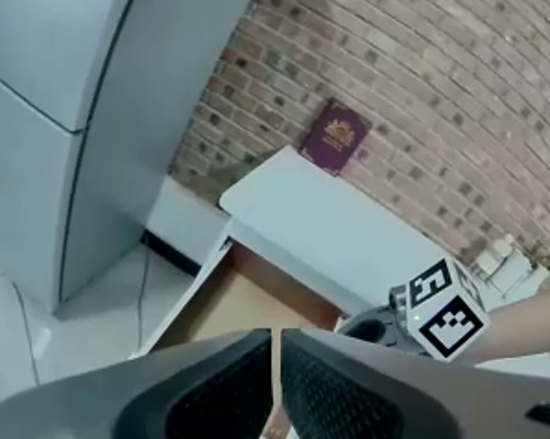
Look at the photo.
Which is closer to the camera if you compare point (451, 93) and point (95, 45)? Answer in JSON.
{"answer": "point (95, 45)"}
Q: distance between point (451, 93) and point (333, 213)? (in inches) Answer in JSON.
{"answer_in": 23.9}
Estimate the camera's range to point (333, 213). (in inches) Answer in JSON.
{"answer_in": 26.8}
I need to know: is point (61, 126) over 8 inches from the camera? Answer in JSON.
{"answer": true}
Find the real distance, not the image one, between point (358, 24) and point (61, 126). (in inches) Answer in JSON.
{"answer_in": 34.7}
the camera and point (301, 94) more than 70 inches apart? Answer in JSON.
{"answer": false}
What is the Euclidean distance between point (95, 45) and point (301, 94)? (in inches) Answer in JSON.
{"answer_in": 26.4}
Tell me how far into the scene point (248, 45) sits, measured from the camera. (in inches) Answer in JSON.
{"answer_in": 33.5}
